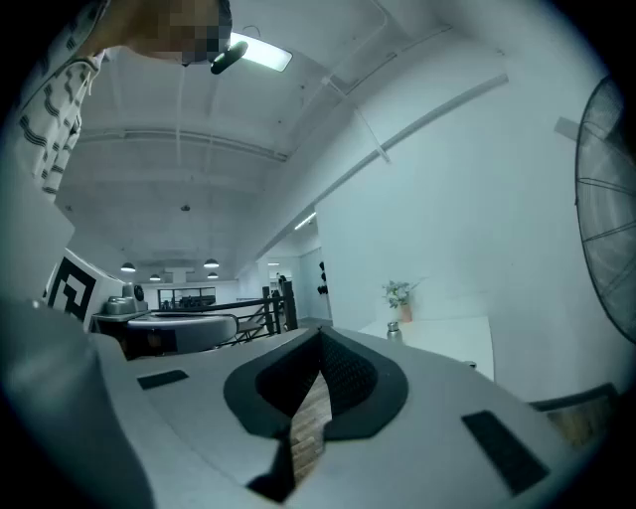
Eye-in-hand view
1. Looking at this photo, is the spot at pixel (296,213) farther from the camera than the spot at pixel (357,174)? Reply YES or NO.
YES.
2. closer one? the spot at pixel (375,251) / the spot at pixel (247,190)
The spot at pixel (375,251).
3. Order the spot at pixel (368,313) and the spot at pixel (452,310) by distance to the camera: which is closest?
The spot at pixel (452,310).
